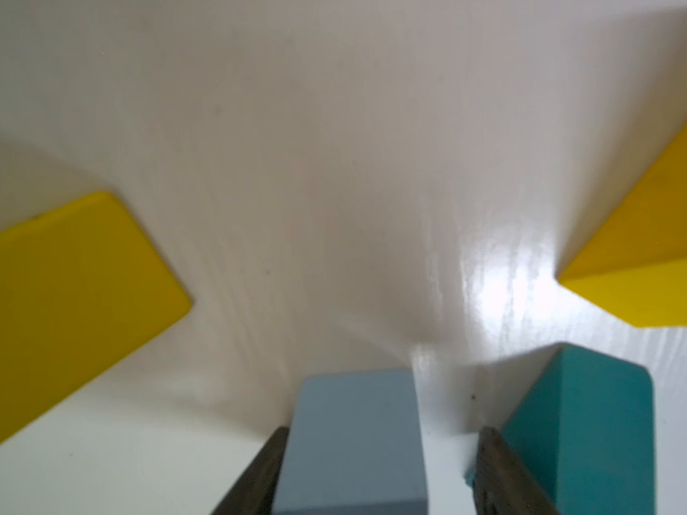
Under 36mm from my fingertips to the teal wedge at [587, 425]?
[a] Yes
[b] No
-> [b] No
